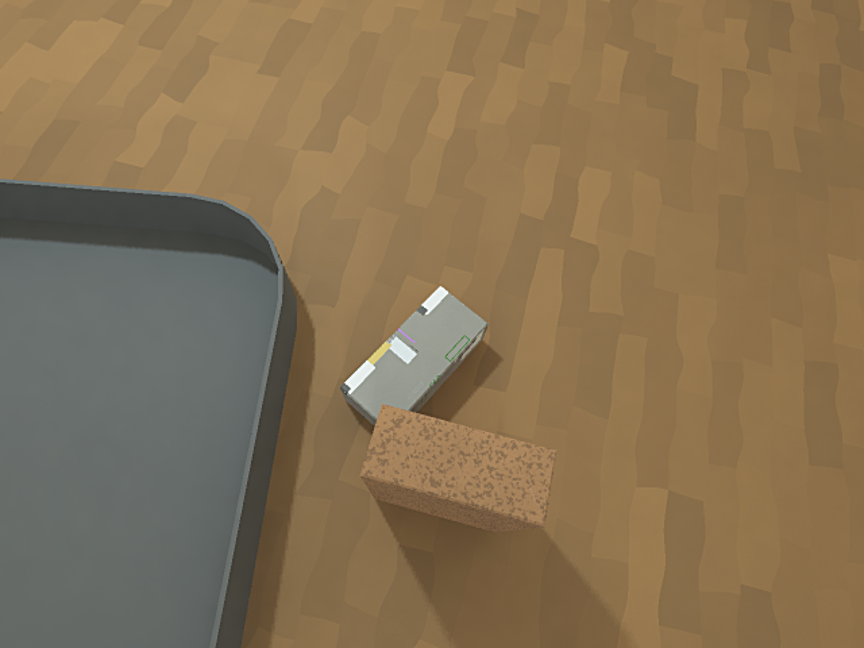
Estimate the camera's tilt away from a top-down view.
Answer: 23°.
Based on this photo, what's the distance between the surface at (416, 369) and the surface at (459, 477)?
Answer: 0.10 m.
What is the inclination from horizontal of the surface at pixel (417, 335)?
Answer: 0°.
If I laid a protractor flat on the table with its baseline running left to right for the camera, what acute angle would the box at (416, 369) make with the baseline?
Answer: 49°.
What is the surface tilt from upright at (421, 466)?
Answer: 90°.
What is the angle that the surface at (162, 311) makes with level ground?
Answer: 0°.
